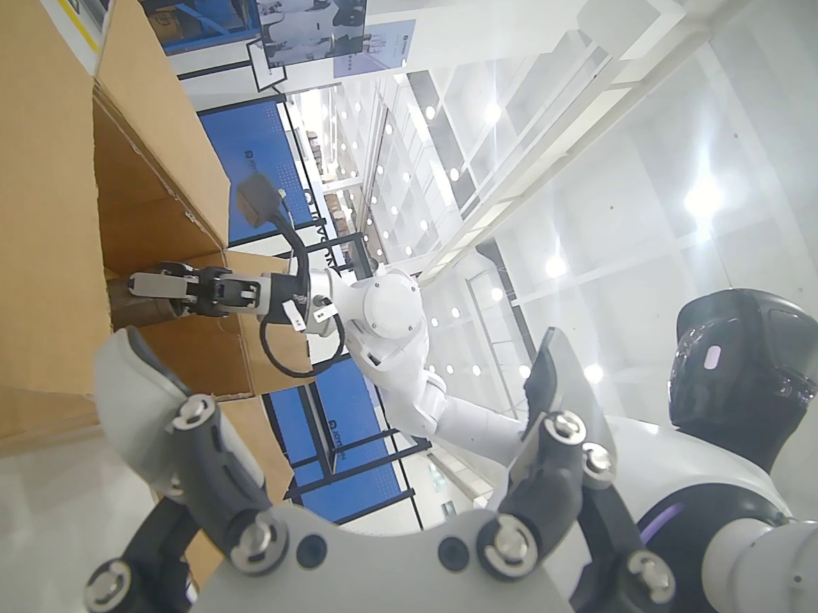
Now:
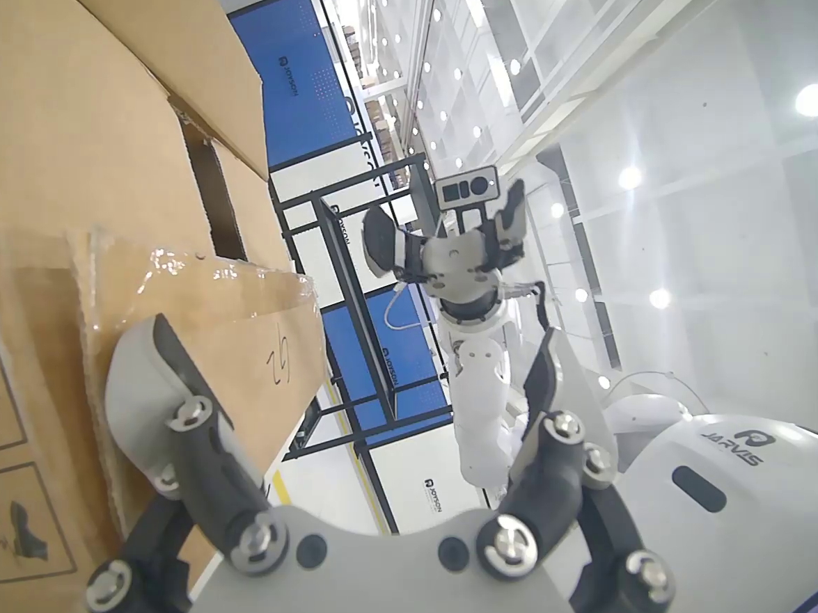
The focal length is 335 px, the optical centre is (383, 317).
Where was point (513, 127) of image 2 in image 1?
[454, 223]
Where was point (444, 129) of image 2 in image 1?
[395, 221]
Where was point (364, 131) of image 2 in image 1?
[319, 217]
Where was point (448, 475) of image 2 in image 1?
hidden
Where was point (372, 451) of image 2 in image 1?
hidden
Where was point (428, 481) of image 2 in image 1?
hidden
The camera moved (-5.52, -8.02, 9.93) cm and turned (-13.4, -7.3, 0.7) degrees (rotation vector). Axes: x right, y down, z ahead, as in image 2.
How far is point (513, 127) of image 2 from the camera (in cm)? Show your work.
In image 1: (454, 223)
Lens distortion: small
Without the rotation = (454, 223) rotated by (13.4, 7.3, -0.7) degrees = (509, 124)
Parallax in x = 509 - 513 = -4 px, too small to triangulate
Estimated depth: about 475.7 cm
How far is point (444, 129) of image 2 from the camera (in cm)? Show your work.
In image 1: (395, 221)
Lens distortion: small
Without the rotation = (395, 221) rotated by (13.4, 7.3, -0.7) degrees = (440, 126)
Parallax in x = 440 - 444 = -4 px, too small to triangulate
Estimated depth: about 557.7 cm
